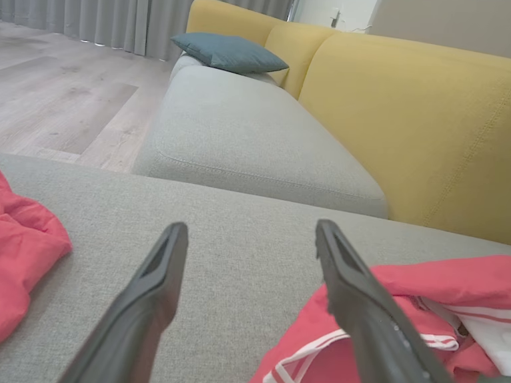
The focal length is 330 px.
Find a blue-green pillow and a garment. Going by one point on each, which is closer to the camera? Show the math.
Blue-green pillow: at (227, 53), depth: about 160.3 cm
Garment: at (481, 291), depth: about 24.8 cm
Depths: 24.8 < 160.3
Closer: garment
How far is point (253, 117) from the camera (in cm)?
88.0
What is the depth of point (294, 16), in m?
3.236
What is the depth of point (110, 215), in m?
0.340
